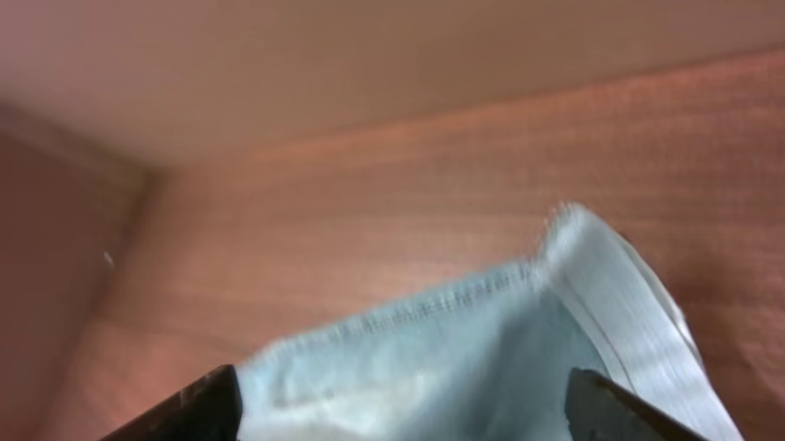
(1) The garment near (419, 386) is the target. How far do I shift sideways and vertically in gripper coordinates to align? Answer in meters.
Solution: Right by 0.003 metres; down by 0.133 metres
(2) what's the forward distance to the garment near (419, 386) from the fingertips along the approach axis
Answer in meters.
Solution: About 0.136 metres
